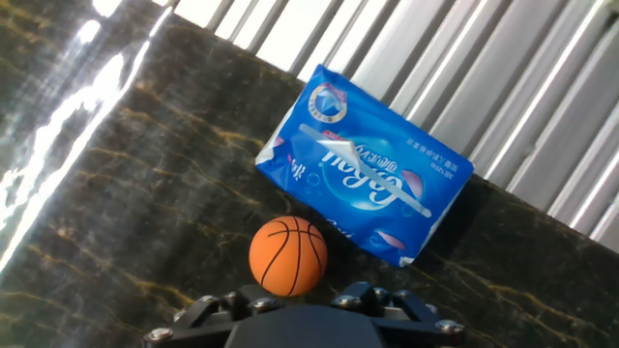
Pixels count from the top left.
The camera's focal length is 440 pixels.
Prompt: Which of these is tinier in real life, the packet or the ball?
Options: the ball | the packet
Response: the ball

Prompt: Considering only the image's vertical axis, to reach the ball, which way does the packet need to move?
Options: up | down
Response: down

